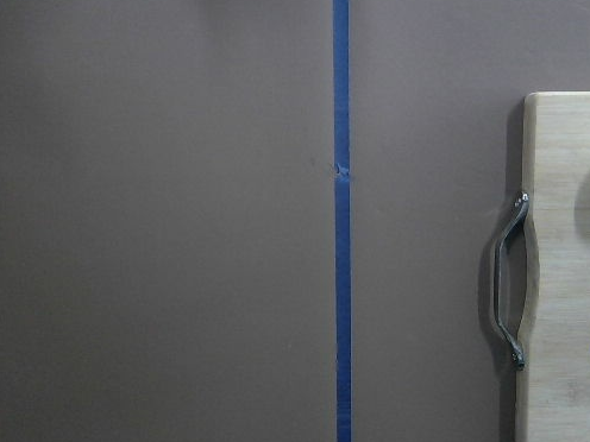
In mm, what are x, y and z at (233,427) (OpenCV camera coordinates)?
(-41, 138, 376)

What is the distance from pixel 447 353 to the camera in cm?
36.8

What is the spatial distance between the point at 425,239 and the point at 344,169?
7.0 centimetres

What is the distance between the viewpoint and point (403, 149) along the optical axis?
351 millimetres

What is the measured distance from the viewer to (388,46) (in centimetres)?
34.3

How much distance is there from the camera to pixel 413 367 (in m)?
0.370

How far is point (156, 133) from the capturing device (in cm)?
35.1

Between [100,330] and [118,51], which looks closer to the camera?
[118,51]

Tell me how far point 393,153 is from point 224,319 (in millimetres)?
154

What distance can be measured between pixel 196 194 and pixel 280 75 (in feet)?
0.302

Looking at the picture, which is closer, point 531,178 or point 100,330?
point 531,178

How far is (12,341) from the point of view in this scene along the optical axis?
0.370 m

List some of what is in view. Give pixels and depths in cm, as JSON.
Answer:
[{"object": "cutting board", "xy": [558, 271], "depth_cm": 34.5}]

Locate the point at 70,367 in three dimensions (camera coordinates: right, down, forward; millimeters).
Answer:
(-146, 96, 372)

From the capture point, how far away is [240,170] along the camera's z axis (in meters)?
0.354

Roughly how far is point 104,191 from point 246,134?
97 mm

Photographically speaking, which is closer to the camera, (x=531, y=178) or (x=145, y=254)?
(x=531, y=178)

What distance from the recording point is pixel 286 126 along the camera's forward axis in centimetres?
35.0
